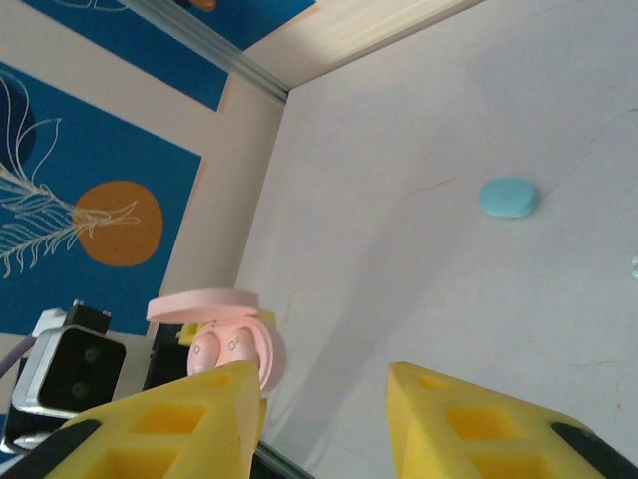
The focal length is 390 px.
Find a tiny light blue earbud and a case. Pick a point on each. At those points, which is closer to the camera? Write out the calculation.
Tiny light blue earbud: at (508, 196), depth ≈ 41.8 cm
Case: at (224, 340), depth ≈ 19.3 cm
Comparison: 19.3 < 41.8
Closer: case
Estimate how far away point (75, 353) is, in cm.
20.4
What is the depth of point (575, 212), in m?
0.389
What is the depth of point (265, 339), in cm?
18.5
